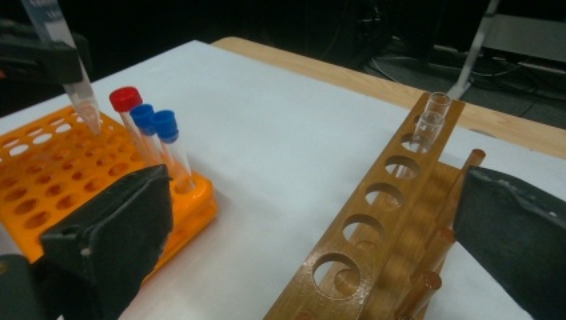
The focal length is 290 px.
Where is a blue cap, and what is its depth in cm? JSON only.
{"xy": [163, 123], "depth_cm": 19.1}
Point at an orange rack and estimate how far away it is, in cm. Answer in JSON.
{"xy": [62, 163], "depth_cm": 26.8}
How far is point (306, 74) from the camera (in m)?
0.518
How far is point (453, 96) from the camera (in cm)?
149.5
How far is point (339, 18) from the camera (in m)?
1.420
